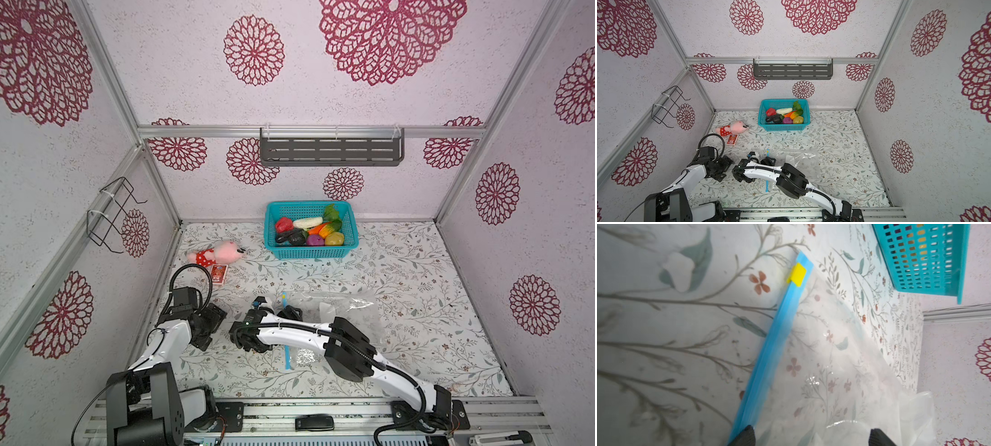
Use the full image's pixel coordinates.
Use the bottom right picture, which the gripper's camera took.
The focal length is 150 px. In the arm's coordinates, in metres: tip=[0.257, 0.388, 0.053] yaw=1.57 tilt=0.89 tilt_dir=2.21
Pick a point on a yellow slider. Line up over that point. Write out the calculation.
Yellow slider: pixel (797, 275)
Spot straight below the gripper: (781, 420)
Error right in the picture ≈ 0.010 m
Error up in the picture ≈ 0.106 m
Picture right, in the arm's axes = (cos(yaw), sin(yaw)) = (cos(1.57), sin(1.57)) = (0.001, 1.000)
Picture up, in the arm's axes = (-sin(yaw), cos(yaw)) = (-1.000, 0.001)
Move = error right · picture right + error up · picture up = 0.010 · (0.001, 1.000) + 0.106 · (-1.000, 0.001) = (-0.106, 0.010) m
Goal = tip + move = (0.257, 0.388) + (-0.106, 0.010) = (0.151, 0.398) m
Length of the move = √((-0.106)² + 0.010²) = 0.106 m
Lined up before moving (within 0.02 m)? 0.106 ≥ 0.02, so no
